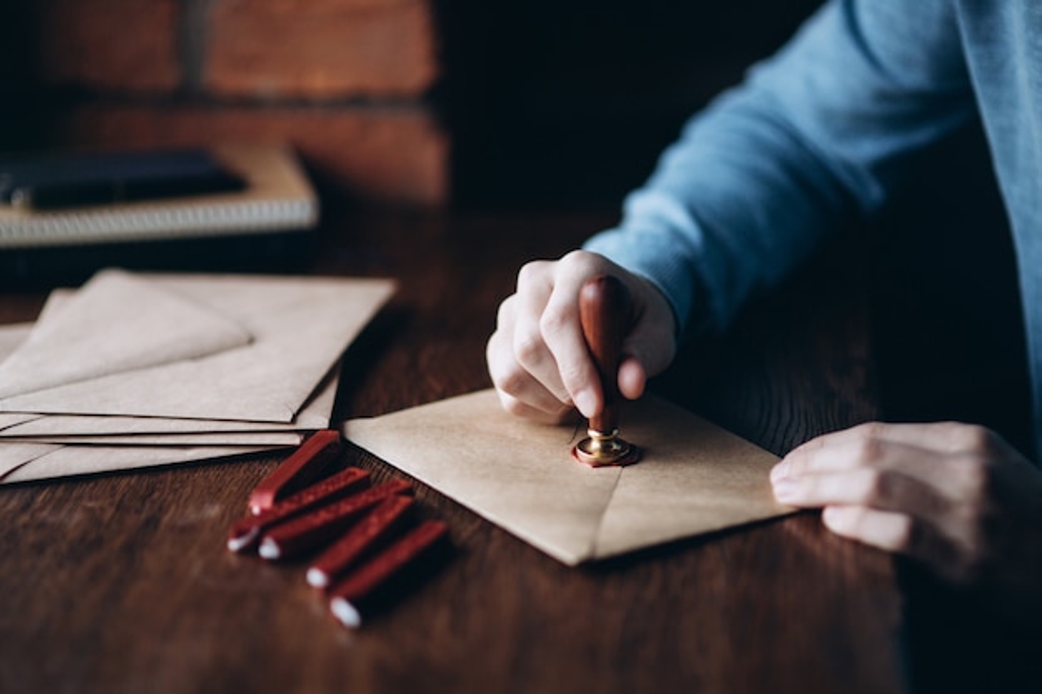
> teleop here, will the red sealing wax stick at (325, 521) fit between the pads at 0.028 metres open? (Y/N)
Y
> I want to know how far the kraft paper envelope at (570, 490) is from the brass stamp head at (605, 450).
0.040 metres
